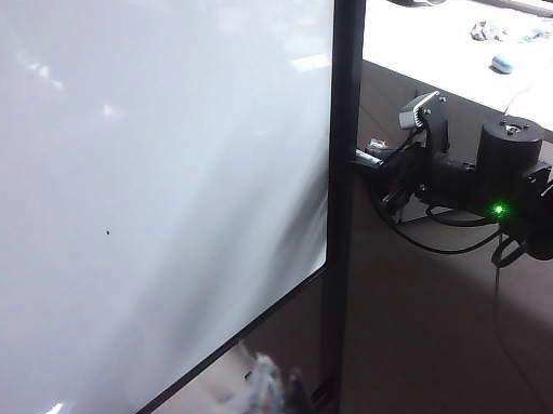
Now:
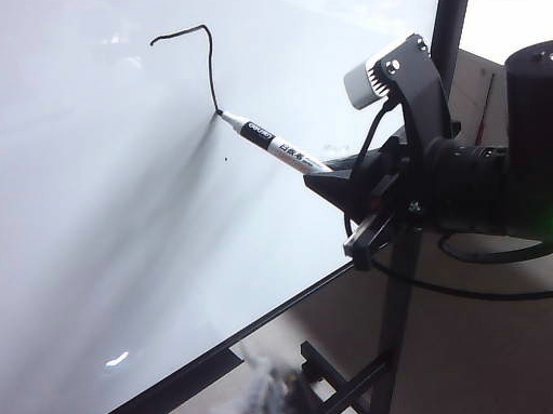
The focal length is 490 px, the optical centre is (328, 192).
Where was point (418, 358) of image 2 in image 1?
[365, 373]
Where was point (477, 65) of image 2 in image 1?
[397, 80]
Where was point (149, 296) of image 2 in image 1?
[40, 388]
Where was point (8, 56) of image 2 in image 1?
out of view
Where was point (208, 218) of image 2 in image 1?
[98, 297]
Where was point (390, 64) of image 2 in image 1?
moved
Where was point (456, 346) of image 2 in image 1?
[402, 356]
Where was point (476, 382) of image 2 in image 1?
[423, 391]
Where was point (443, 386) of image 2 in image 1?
[391, 399]
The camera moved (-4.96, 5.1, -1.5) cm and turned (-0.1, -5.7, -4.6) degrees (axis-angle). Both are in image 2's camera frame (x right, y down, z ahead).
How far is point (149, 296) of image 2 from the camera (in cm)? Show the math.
In image 1: (40, 388)
Lens distortion: small
With the camera's turn undone = (40, 388) rotated by (0.1, 5.7, 4.6) degrees = (89, 356)
Shift in x = 89 - 149 = -60 px
Pixels from centre = 89 - 328 = -239 px
Depth = (focal length * move right - pixels from centre * move ahead) / shift = (490 * (-4.96) - (-239) * (-1.5)) / (-60) = (-2430.4 - 358.5) / (-60) = -2788.9 / (-60) = 46.5 cm
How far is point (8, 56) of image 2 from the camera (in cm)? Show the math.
In image 1: out of view, so can't triangulate
Depth by eye: about 29.7 cm
